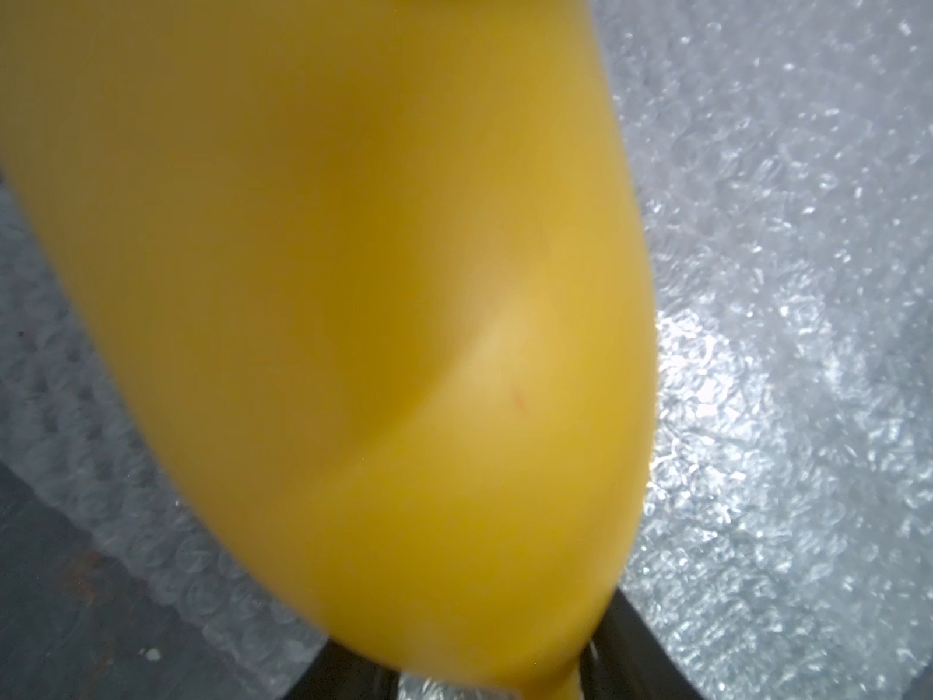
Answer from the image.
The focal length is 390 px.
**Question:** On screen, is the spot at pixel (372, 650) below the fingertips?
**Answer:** Yes.

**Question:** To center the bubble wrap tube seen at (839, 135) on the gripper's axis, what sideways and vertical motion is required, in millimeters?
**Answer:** You'd move 117 mm right and 90 mm up.

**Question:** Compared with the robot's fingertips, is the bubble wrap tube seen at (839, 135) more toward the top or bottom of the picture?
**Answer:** The bubble wrap tube seen at (839, 135) is closer to the top edge than the robot's fingertips.

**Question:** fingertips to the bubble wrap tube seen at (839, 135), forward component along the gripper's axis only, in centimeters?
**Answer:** About 8.4 cm.

